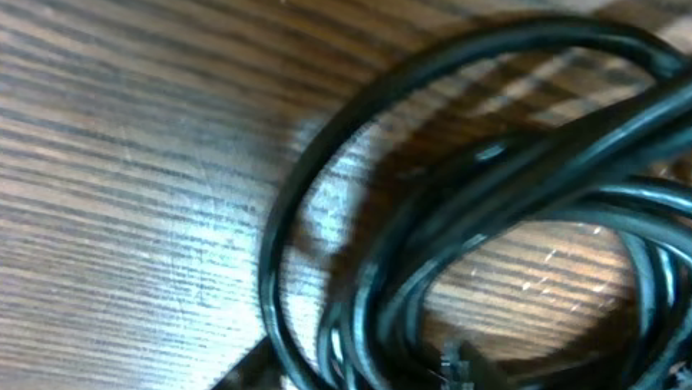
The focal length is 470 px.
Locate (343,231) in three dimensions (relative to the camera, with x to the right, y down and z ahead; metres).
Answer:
(0.000, 0.007, 0.095)

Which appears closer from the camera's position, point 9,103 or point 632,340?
point 9,103

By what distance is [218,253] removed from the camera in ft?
0.326

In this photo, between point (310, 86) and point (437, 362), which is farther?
point (437, 362)

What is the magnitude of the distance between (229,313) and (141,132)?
0.048 meters

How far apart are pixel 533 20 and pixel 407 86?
0.85 inches

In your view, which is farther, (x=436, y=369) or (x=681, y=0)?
(x=436, y=369)

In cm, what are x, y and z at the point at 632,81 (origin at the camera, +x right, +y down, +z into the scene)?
(4.8, -1.9, 7.6)

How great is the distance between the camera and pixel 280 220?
0.091 meters

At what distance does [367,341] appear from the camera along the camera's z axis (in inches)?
3.87

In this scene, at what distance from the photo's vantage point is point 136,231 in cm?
9.6

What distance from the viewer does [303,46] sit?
0.074m

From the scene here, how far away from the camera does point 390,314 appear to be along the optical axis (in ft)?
0.307

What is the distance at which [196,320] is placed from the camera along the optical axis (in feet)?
0.366

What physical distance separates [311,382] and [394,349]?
0.076ft

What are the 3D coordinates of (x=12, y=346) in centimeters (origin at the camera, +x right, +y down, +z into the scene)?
(-8.1, 3.7, 11.7)

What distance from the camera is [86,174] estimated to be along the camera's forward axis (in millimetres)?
88

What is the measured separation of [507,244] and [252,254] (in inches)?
2.11

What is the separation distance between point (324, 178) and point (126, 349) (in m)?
0.071

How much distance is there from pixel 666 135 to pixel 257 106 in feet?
0.207

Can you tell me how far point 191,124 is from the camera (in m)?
0.082
